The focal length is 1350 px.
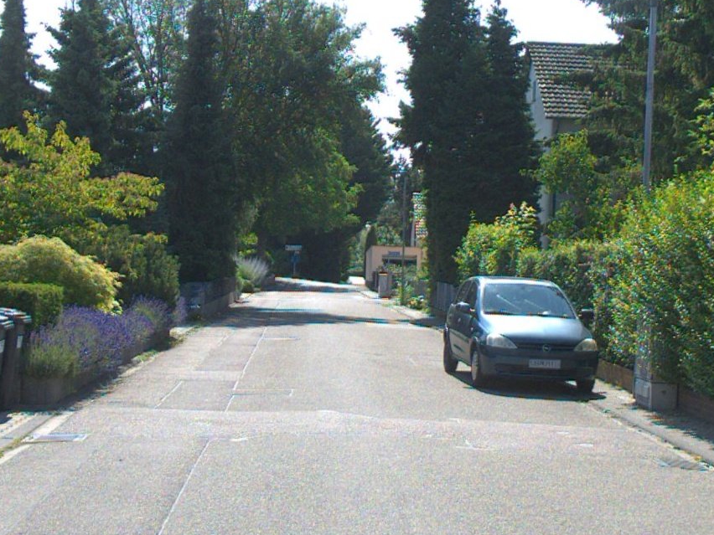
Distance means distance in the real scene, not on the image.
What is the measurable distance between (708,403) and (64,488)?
829cm

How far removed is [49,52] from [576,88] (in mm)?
17952

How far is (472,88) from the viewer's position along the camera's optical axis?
141ft

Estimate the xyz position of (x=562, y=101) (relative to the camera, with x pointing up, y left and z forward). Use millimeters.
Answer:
(5651, -7363, 48469)

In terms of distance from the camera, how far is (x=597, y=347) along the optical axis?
17634mm

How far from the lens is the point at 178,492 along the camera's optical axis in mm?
8939

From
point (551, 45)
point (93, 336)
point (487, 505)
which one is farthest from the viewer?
point (551, 45)

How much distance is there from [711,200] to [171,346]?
12186 mm

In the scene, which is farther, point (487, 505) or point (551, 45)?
point (551, 45)

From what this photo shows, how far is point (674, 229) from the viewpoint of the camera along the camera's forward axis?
14484mm

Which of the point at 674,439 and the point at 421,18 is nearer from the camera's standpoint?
the point at 674,439

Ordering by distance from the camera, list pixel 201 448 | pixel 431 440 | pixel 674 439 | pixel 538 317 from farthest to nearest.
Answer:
1. pixel 538 317
2. pixel 674 439
3. pixel 431 440
4. pixel 201 448

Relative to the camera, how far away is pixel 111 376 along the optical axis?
17.5 meters

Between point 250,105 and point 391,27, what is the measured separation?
18.5ft

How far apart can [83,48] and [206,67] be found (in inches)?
198

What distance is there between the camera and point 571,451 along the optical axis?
11.6 meters

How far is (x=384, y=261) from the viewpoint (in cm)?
7696

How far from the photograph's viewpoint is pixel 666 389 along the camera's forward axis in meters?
15.9

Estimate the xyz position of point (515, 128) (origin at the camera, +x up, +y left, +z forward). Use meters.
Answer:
(4.35, -5.20, 44.32)

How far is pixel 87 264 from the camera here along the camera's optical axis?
19106mm

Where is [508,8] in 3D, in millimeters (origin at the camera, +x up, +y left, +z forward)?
(8275, -5062, 45395)

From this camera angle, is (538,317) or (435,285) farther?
(435,285)

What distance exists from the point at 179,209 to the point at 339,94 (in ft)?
26.0
